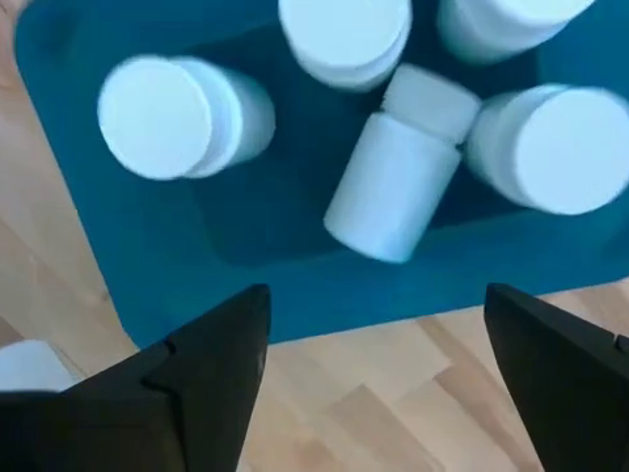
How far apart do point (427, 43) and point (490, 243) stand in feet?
0.305

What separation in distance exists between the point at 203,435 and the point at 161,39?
0.588 ft

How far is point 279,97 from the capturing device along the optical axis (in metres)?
0.193

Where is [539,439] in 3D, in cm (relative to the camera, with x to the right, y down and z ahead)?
(4.5, 4.1, 8.1)

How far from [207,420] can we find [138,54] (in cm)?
17.9

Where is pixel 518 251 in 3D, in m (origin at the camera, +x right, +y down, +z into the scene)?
(0.095, 0.007, 0.192)

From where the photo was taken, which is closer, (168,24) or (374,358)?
(168,24)

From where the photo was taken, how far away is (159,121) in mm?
130

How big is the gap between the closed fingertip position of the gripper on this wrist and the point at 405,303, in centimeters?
10.5

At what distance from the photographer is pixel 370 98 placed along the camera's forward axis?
0.186 meters

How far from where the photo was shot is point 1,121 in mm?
217

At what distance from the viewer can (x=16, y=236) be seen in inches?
9.16

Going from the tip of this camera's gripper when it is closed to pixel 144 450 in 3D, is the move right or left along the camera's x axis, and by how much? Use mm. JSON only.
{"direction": "left", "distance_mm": 39}

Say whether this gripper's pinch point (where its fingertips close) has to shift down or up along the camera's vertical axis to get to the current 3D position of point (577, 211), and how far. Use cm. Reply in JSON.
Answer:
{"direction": "up", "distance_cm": 2.5}

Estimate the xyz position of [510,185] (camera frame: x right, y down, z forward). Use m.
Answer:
(0.060, -0.015, 0.126)

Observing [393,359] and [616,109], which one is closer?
[616,109]

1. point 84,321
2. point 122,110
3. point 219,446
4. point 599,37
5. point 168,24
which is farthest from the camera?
point 84,321

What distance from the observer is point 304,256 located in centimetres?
21.1

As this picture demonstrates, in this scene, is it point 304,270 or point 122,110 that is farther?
point 304,270

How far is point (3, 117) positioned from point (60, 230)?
59mm

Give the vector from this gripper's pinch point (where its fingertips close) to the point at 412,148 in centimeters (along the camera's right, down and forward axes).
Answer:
(1.7, -4.9, 4.5)

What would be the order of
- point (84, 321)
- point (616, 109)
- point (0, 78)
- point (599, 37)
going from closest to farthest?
point (616, 109)
point (599, 37)
point (0, 78)
point (84, 321)

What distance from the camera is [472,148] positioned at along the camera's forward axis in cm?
15.8

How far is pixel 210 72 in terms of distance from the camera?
13.9cm

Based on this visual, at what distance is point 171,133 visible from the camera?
0.427ft

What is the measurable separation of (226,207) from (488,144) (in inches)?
4.92

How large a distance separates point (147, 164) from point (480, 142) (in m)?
0.111
